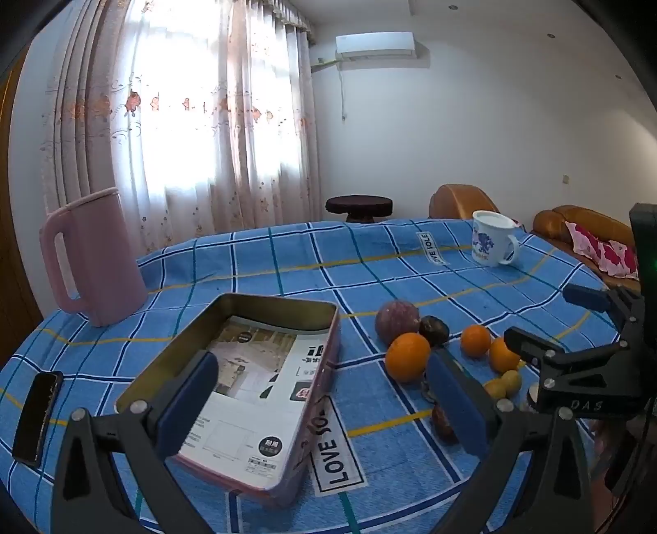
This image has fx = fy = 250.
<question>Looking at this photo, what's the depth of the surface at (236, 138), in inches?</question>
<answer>That's 51.0in.</answer>
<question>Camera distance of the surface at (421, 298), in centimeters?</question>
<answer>Approximately 34.4cm.</answer>
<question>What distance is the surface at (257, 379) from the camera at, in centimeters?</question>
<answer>Approximately 22.6cm.</answer>
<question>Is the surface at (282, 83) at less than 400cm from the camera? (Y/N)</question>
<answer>Y</answer>
